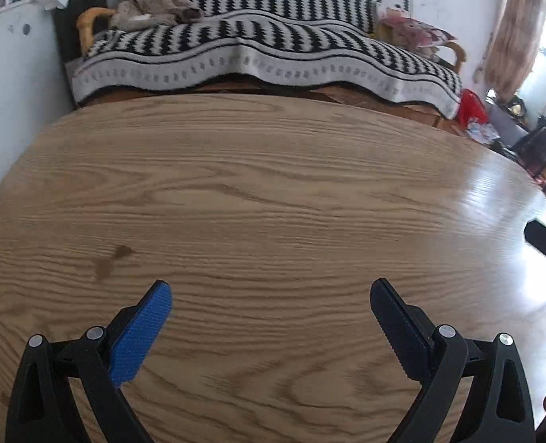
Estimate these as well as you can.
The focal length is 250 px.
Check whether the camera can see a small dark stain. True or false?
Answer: True
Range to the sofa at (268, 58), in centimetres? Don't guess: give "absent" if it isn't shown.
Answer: 67.1 cm
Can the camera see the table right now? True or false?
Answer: True
